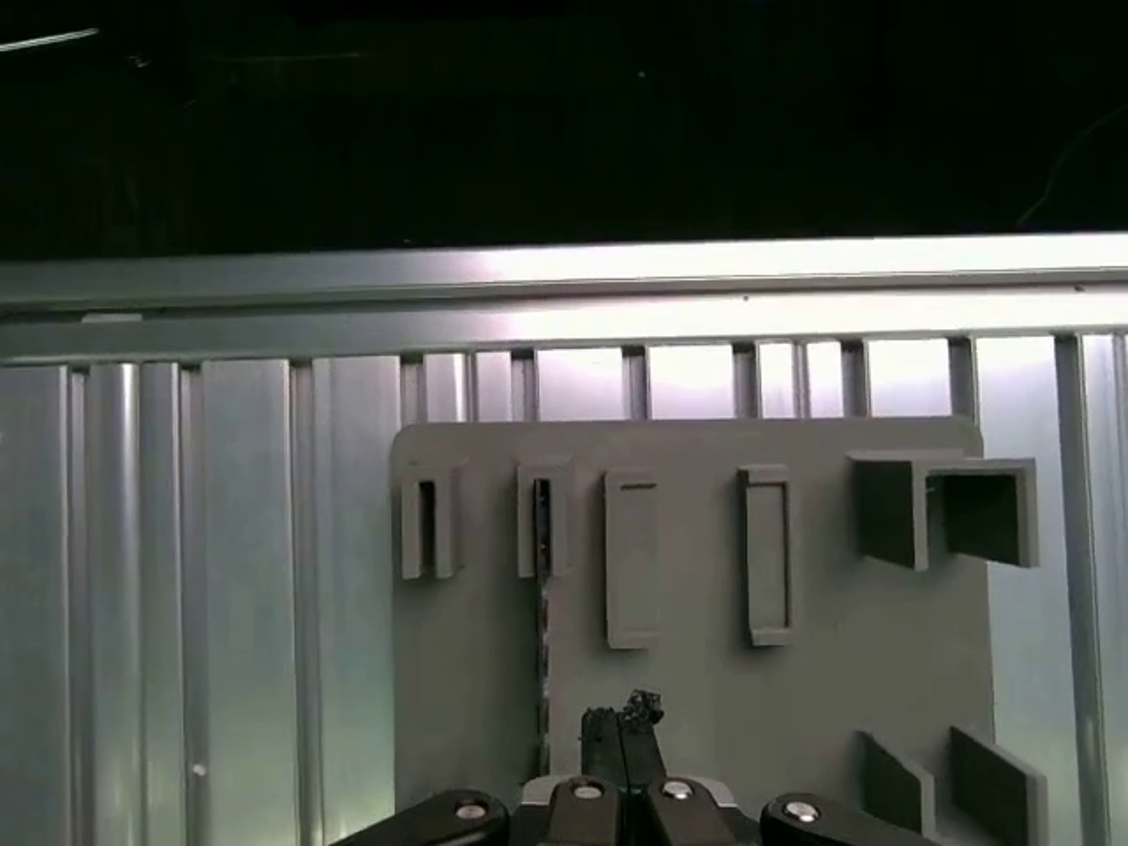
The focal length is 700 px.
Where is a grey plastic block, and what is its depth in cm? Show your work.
Pixel: (631, 527)
Endpoints: (630, 471), (635, 647)
Size in the image = √((635 - 630)² + (647 - 471)²) = 176 px
Real size ≈ 5.8 cm
Distance from the camera = focal length · real size / size in the image = 700 · 5.8 / 176 = 23.1 cm
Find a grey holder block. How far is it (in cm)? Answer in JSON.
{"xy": [977, 524], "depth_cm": 22.8}
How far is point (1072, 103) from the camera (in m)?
1.020
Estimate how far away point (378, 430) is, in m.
0.245
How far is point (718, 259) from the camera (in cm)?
25.0
